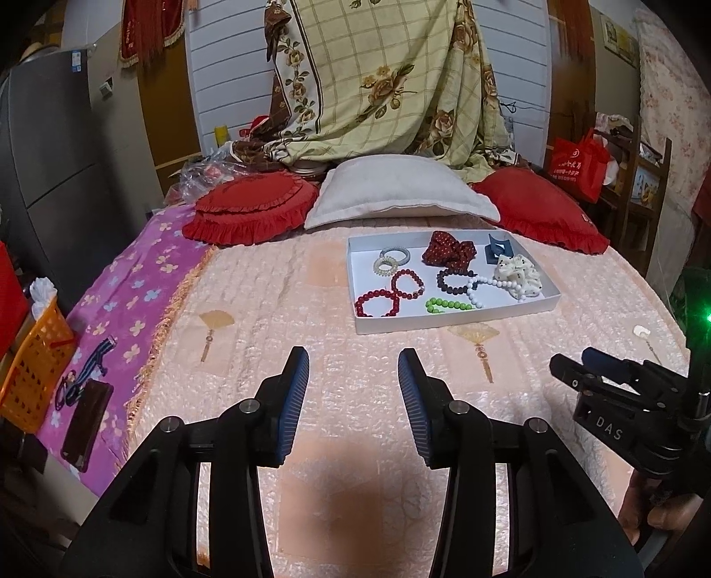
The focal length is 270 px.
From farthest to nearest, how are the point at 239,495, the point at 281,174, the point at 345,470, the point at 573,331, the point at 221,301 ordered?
the point at 281,174 > the point at 221,301 > the point at 573,331 > the point at 345,470 > the point at 239,495

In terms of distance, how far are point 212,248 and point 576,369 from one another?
66.7 centimetres

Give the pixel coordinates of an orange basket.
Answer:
(36, 356)

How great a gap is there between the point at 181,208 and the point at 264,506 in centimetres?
90.7

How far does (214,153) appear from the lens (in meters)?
0.943

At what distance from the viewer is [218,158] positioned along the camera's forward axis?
91.5 centimetres

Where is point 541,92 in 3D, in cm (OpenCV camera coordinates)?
(94.1, -99.1, 83.7)

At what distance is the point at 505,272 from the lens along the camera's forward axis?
15.52 inches

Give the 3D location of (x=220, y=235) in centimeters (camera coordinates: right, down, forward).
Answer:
(-29.6, -12.5, 55.6)

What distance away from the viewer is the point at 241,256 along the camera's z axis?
1.742 feet

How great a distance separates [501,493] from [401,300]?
0.300m

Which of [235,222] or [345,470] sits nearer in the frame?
[345,470]

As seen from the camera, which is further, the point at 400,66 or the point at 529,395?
the point at 400,66

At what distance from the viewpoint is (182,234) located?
2.109ft

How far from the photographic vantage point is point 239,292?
1.460 feet

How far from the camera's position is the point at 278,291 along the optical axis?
0.440m

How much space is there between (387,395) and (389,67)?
1075 mm

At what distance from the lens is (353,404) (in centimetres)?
28.6
